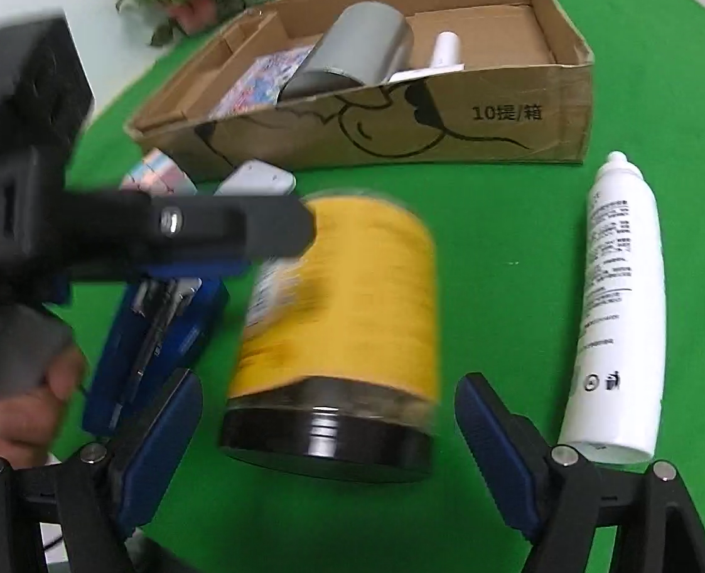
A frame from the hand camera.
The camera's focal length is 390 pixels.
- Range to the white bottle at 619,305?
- 5.1 in
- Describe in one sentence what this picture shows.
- A gripper's dark jaws are on either side of a yellow-wrapped container on a green surface, with a white tube to the right and an open box of items behind.
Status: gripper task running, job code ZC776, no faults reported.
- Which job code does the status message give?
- ZC776
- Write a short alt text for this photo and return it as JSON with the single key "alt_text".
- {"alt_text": "Black gripper jaws around a yellow-labelled container on a green surface, with other items nearby"}
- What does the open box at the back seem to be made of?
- Brown cardboard
